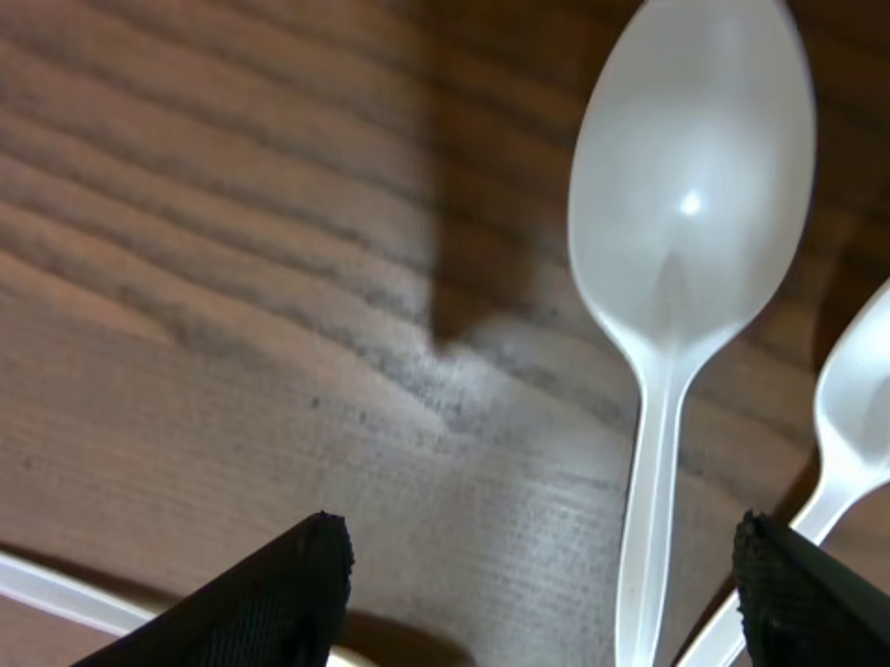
(1) Determine the left-right offset of the white plastic spoon located at <8, 575> from the fingertips. Answer in cm.
Solution: left 14.5
(2) In the approach direction, what's the distance between the fingertips and the white plastic spoon located at <8, 575> in cm? Digits only.
Solution: 4.8
